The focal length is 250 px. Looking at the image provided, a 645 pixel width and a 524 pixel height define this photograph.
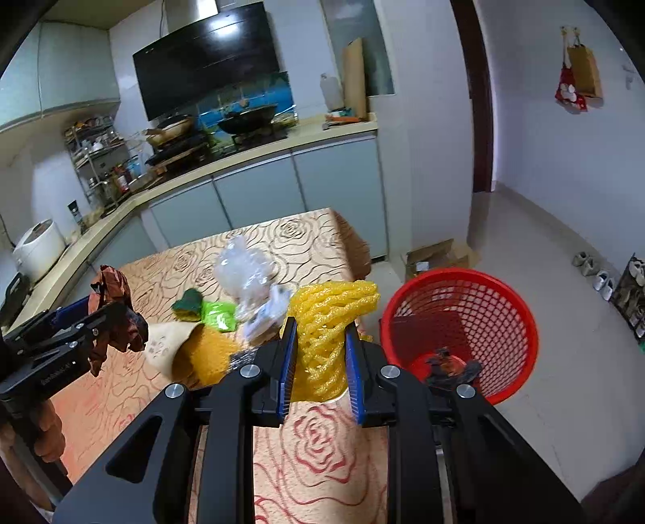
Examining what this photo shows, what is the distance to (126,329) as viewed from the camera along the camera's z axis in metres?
0.151

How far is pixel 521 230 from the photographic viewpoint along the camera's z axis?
1339mm

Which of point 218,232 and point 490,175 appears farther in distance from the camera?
point 490,175

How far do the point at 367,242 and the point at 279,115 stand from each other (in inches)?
36.90

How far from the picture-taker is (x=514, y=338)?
0.250 meters

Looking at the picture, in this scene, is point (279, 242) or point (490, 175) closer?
point (279, 242)

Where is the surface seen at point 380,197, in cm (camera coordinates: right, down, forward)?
(29.2, -32.8, 115.2)

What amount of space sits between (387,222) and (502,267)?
29.24 inches

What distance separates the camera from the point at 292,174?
102.0cm

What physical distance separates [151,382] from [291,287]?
10.06 inches

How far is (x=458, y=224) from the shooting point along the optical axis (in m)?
0.989

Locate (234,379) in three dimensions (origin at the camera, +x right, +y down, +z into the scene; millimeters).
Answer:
(-28, 37, 71)

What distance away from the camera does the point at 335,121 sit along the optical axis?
3.315 feet

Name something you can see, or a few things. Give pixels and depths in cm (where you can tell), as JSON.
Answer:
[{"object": "red basket", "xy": [484, 290], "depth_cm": 30.5}, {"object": "yellow foam net", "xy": [327, 323]}]

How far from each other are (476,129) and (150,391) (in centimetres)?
238.3

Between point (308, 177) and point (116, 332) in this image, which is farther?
point (308, 177)

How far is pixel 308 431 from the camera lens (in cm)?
19.4

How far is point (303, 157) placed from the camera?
98.3 cm
